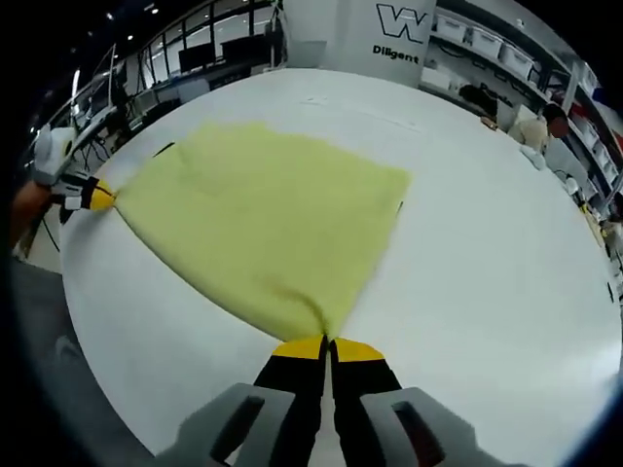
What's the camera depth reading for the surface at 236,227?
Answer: 15.9cm.
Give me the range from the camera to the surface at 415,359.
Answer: 11.4cm.
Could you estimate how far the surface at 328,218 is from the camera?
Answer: 16.6cm.
